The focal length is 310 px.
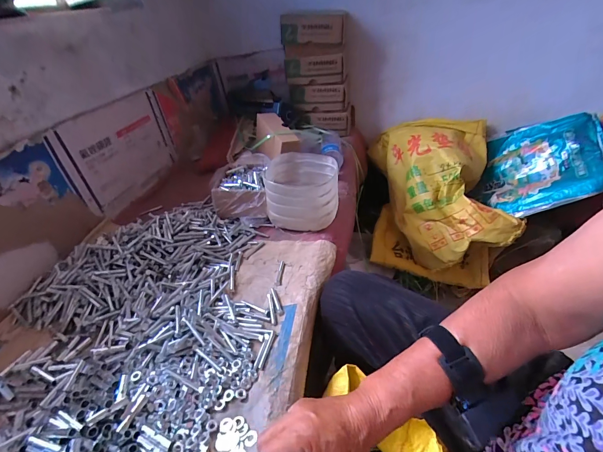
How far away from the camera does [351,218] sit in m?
0.724

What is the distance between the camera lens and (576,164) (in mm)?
822

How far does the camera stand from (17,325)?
512mm

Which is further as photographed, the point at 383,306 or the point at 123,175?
the point at 123,175

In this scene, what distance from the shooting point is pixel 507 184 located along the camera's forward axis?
0.946 meters

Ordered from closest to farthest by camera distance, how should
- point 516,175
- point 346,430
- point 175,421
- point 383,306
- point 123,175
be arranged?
point 346,430 → point 175,421 → point 383,306 → point 123,175 → point 516,175

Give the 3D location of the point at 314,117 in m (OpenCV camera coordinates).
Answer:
(0.042, -0.350, 0.988)

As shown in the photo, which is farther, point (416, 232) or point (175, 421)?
point (416, 232)

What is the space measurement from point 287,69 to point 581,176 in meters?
0.859

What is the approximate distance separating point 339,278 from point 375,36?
647 millimetres

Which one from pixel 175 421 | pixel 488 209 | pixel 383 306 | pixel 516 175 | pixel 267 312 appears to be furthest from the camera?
pixel 516 175

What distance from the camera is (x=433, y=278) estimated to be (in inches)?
37.84

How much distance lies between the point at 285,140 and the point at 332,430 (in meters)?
0.647

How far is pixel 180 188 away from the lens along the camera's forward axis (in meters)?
0.829

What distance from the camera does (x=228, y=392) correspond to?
401 millimetres

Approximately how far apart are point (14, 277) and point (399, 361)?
2.152 feet

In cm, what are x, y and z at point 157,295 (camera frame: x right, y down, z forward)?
(-24.6, 12.0, 52.2)

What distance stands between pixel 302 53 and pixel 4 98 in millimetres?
680

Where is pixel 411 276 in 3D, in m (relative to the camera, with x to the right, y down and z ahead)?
(0.349, 0.159, 0.966)

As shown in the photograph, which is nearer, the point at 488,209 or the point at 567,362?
the point at 567,362

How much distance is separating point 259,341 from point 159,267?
0.852ft

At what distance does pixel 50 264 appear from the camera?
599 millimetres

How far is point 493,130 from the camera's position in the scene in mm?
1042
